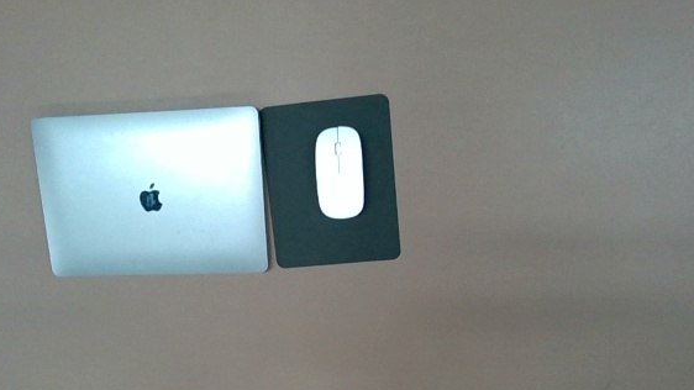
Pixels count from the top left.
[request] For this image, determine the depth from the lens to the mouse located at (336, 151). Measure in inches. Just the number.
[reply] 23.2
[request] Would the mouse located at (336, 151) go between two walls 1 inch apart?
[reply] No.
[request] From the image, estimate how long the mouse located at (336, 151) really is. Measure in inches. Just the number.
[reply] 4.5
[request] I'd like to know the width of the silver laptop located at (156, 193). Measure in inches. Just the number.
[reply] 8.2
